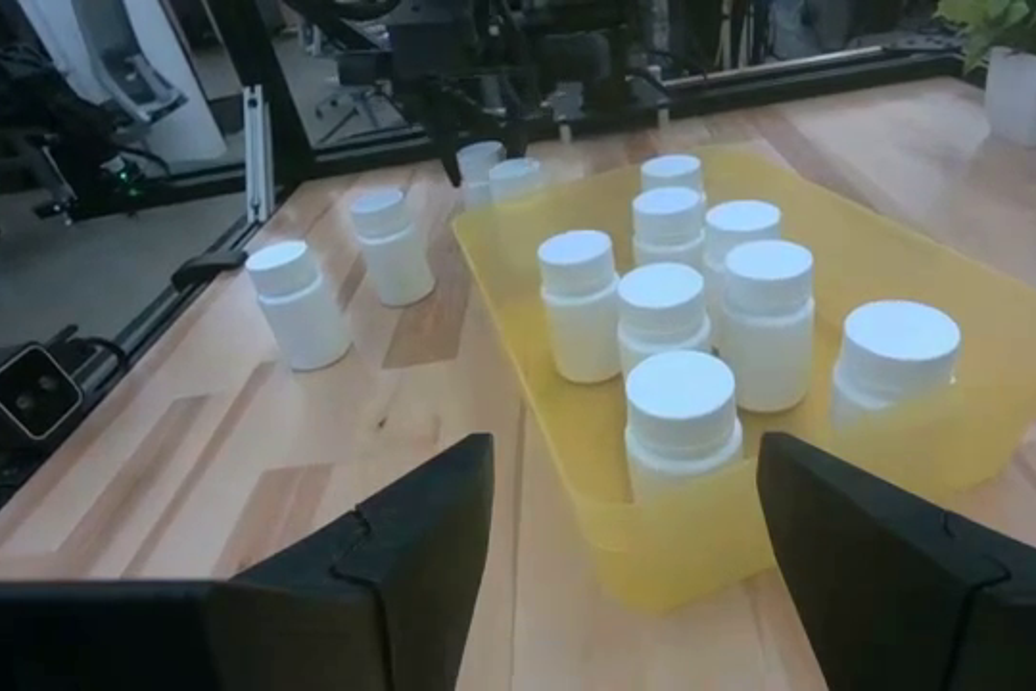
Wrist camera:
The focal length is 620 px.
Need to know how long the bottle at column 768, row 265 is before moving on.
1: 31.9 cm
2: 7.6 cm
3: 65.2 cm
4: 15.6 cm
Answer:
2
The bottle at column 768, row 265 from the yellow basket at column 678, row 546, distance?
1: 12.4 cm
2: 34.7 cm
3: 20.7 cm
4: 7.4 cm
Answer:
1
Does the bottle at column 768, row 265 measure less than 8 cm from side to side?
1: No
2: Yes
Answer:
2
